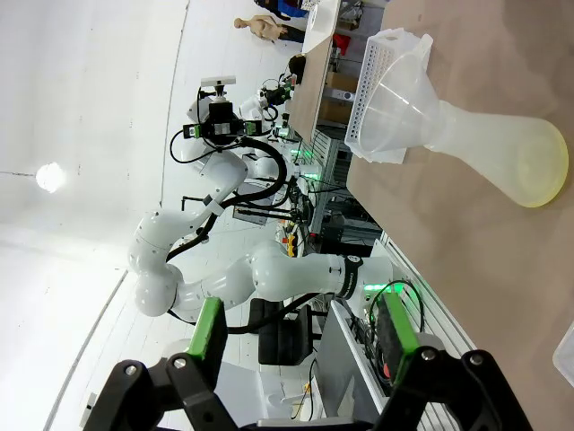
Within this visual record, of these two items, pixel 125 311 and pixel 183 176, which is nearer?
pixel 125 311

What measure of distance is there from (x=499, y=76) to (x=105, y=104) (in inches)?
202.30

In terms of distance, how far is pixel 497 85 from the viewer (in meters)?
0.373

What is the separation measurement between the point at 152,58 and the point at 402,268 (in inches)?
186.38

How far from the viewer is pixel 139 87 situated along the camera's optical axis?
4.228 metres

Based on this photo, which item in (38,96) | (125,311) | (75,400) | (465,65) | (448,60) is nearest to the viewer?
(465,65)

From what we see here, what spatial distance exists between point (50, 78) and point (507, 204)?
18.862 ft

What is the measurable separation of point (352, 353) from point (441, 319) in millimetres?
366

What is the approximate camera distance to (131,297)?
317.4 centimetres

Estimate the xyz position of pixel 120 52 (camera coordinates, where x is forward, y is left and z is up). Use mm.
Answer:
(3966, 2513, 2488)

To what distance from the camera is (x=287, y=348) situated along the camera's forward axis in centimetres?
263.8

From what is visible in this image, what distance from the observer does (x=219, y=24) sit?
4.132 meters

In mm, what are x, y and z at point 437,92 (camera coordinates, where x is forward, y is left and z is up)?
(533, -277, 235)

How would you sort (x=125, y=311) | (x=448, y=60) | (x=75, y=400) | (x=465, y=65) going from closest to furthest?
(x=465, y=65) < (x=448, y=60) < (x=75, y=400) < (x=125, y=311)

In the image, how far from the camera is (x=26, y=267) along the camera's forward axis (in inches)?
115.28

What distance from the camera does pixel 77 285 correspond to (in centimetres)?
301.4

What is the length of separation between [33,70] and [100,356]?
4.554 meters

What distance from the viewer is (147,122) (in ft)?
14.572

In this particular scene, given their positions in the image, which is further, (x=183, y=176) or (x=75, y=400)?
(x=183, y=176)

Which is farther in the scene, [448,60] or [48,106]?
[48,106]

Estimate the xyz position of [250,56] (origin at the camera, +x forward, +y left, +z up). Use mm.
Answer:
(4396, 564, 2415)

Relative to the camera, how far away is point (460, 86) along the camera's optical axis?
1.519ft

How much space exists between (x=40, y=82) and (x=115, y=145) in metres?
1.797
